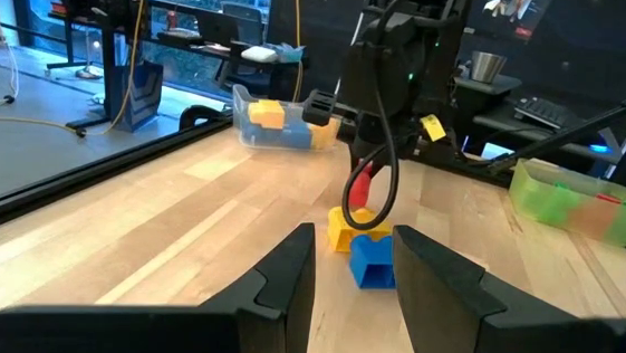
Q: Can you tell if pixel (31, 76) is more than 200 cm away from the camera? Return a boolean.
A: true
